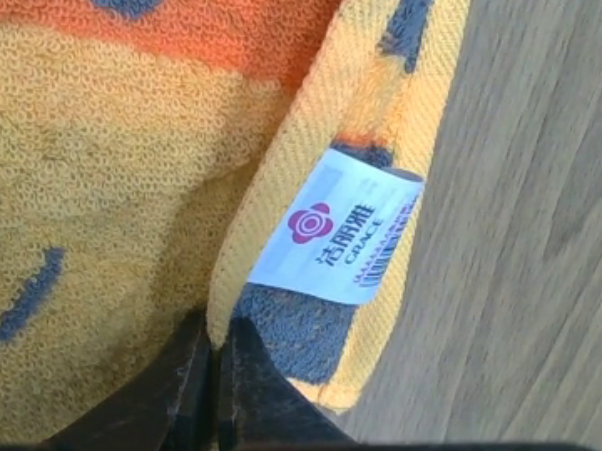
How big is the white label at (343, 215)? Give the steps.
Physical span ≈ 3.1 cm
Edges: (308, 293), (367, 163)
Apparent span = √((367 − 308)² + (293 − 163)²) = 143 px
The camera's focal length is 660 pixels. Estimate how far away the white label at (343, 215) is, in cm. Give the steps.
Depth = focal length × physical span ÷ apparent span = 660 × 3.1 ÷ 143 = 14.3 cm
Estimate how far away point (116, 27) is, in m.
0.119
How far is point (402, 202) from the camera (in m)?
0.139
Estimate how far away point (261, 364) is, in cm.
10.9
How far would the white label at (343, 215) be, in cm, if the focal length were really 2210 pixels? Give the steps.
Depth = focal length × physical span ÷ apparent span = 2210 × 3.1 ÷ 143 = 47.9 cm
